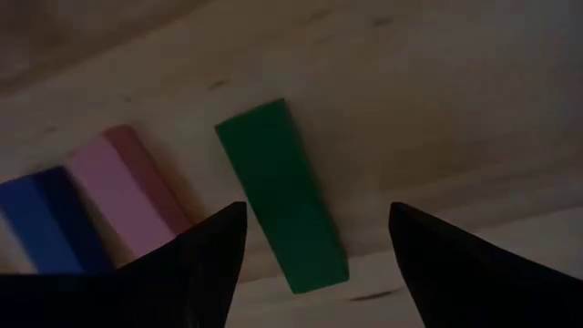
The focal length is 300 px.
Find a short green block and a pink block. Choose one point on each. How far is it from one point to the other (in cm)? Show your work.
Short green block: at (281, 196), depth ≈ 11.2 cm
Pink block: at (135, 196), depth ≈ 12.4 cm
Gap across the image ≈ 6.2 cm
Depth gap = 12.4 − 11.2 = 1.2 cm
Total distance = √(gap across the image² + depth gap²) = √(6.2² + 1.2²) = 6.3 cm
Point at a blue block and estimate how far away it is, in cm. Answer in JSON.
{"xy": [36, 219], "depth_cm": 12.8}
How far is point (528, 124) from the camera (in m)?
0.104
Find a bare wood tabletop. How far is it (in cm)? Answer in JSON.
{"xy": [437, 109], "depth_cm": 10.7}
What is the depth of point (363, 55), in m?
0.104
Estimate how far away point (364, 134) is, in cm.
11.3
